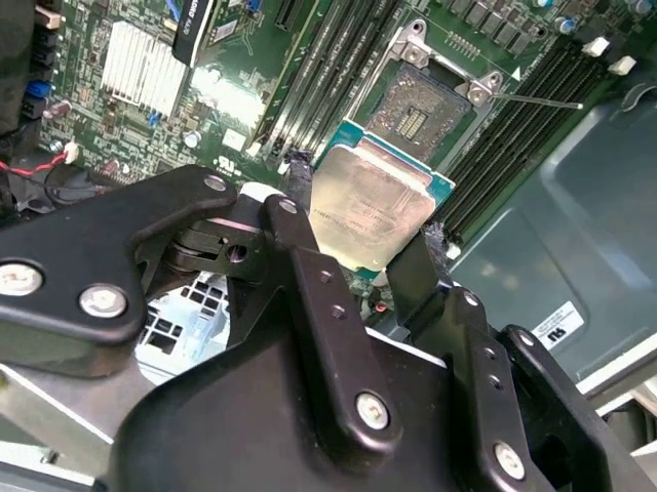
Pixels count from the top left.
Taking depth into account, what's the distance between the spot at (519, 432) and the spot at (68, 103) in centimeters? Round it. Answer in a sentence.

The actual distance between the spot at (519, 432) and the spot at (68, 103) is close to 31 centimetres.

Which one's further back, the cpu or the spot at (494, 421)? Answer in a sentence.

When the cpu and the spot at (494, 421) are compared by camera distance, the farther is the cpu.

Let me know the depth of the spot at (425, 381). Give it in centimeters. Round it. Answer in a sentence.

The distance from the camera to the spot at (425, 381) is 8 centimetres.

